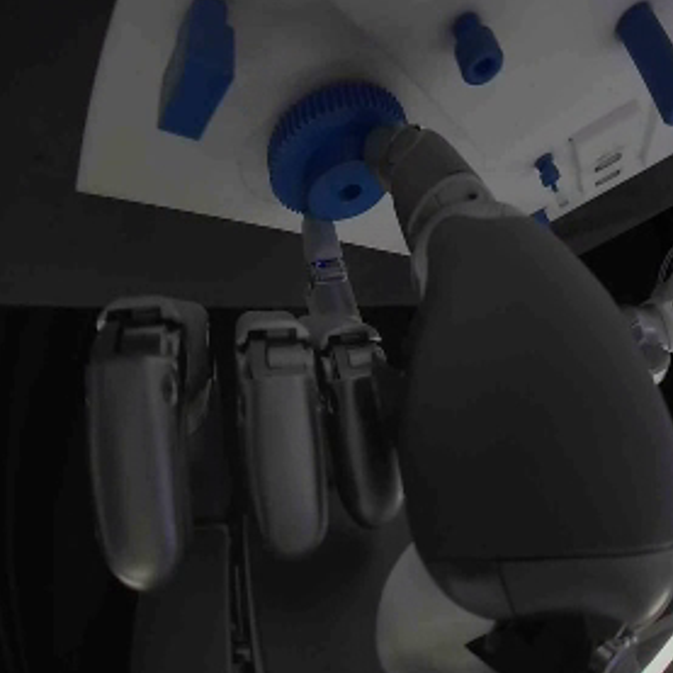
gear in view:
yep
